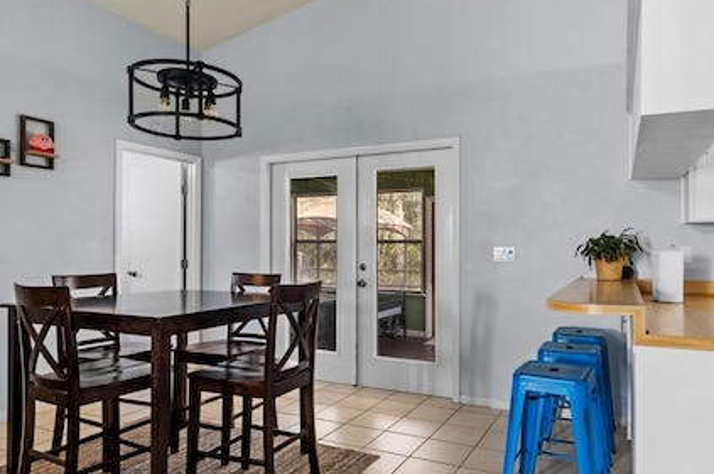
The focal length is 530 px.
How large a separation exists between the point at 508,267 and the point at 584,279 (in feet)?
1.87

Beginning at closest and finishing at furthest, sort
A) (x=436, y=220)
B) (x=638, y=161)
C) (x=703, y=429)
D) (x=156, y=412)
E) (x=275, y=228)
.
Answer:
1. (x=703, y=429)
2. (x=156, y=412)
3. (x=638, y=161)
4. (x=436, y=220)
5. (x=275, y=228)

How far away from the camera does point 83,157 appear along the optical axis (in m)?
4.40

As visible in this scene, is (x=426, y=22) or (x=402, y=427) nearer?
(x=402, y=427)

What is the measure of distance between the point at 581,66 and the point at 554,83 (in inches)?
8.2

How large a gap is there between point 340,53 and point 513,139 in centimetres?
174

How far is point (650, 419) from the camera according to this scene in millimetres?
1782

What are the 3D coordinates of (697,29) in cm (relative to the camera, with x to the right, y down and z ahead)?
(117, -71, 175)

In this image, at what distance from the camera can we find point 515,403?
6.96 ft

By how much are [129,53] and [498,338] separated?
3851 millimetres

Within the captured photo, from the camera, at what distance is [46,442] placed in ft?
11.2

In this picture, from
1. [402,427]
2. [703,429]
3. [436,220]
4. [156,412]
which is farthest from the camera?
[436,220]

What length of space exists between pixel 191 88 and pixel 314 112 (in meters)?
2.15

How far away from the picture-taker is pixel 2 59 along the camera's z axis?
390cm

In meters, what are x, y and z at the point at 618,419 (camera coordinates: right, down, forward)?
(1.82, 1.26, 3.49)

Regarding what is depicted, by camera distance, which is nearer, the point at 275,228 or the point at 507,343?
the point at 507,343

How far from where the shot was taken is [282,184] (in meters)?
5.02

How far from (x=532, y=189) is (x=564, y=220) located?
12.7 inches

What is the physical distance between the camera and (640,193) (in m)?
3.44

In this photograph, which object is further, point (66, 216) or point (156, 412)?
point (66, 216)

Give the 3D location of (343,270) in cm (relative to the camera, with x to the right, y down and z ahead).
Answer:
(-10, 30, 466)

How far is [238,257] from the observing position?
519 centimetres

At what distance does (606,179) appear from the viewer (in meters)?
3.55
